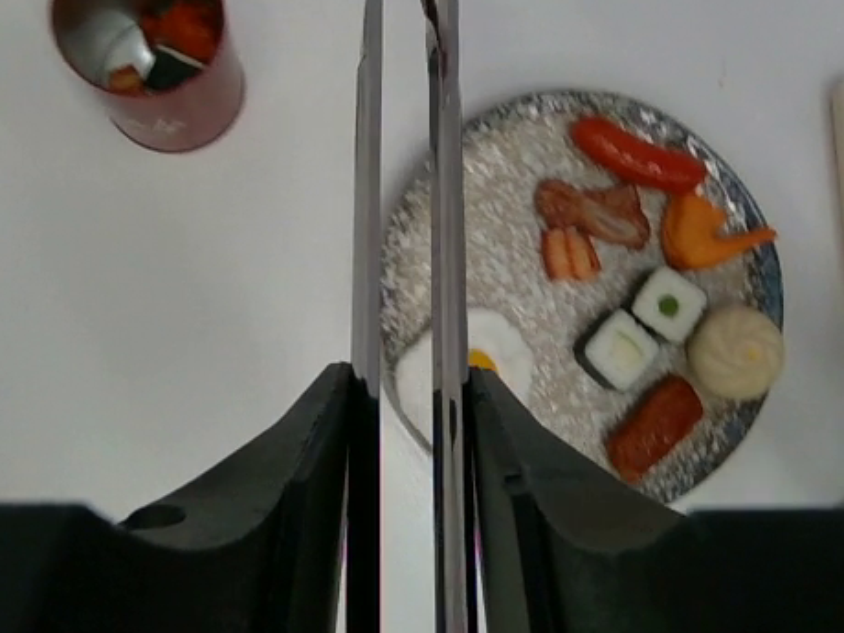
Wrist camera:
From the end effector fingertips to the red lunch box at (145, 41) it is 37 cm.
